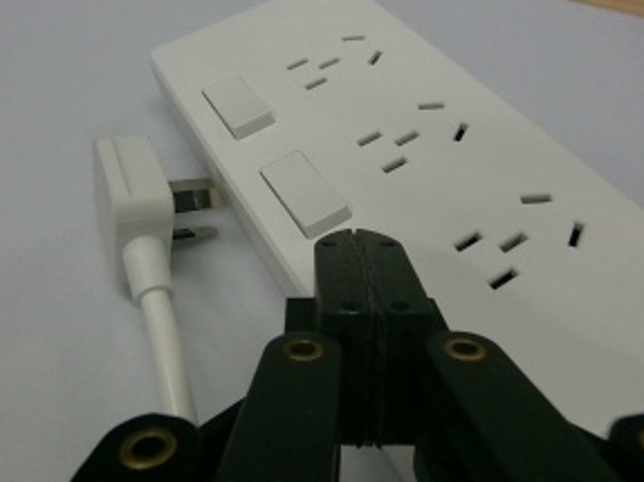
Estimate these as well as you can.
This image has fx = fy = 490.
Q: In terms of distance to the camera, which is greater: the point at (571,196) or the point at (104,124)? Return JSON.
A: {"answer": "point at (104,124)"}
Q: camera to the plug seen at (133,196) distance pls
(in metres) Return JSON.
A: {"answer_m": 0.129}
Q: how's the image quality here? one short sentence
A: It's a bit dim and soft, but the main objects are still clear.
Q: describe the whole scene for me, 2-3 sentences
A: A white power strip with rocker switches and rows of empty socket slots lies diagonally across a pale grey-white surface. A white plug with metal prongs and a white cord sits to its left, not plugged in. A closed black gripper with brass-coloured rings at its joints reaches in from the bottom of the frame.
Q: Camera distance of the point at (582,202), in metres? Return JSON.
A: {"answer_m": 0.128}
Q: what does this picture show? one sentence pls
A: A black gripper in front of a white power strip, with an unplugged white plug lying beside it on a pale surface.
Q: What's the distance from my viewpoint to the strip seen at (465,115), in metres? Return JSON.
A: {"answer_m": 0.149}
